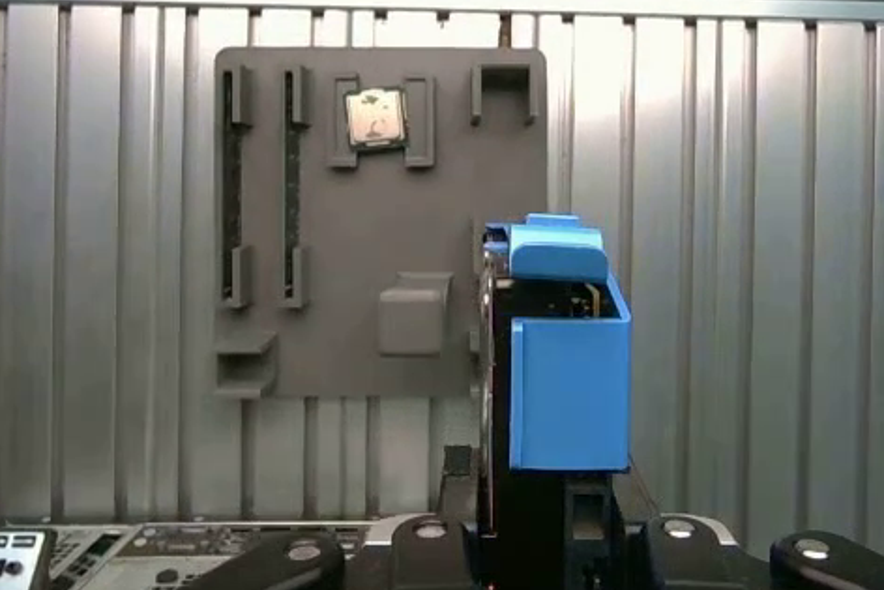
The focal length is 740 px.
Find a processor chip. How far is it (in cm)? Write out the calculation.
Position in the image: (377, 124)
Endpoints: (376, 88), (376, 147)
Span in pixels = 147 − 88 = 59 px
Physical span ≈ 3.5 cm
Distance = focal length × physical span ÷ span in pixels = 740 × 3.5 ÷ 59 = 43.9 cm
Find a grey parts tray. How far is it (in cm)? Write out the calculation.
Position in the image: (369, 163)
Endpoints: (380, 49), (380, 394)
Span in pixels = 394 − 49 = 345 px
Physical span ≈ 21.6 cm
Distance = focal length × physical span ÷ span in pixels = 740 × 21.6 ÷ 345 = 46.3 cm
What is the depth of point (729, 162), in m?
0.481
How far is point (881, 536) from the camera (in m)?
0.483
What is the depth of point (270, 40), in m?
0.470
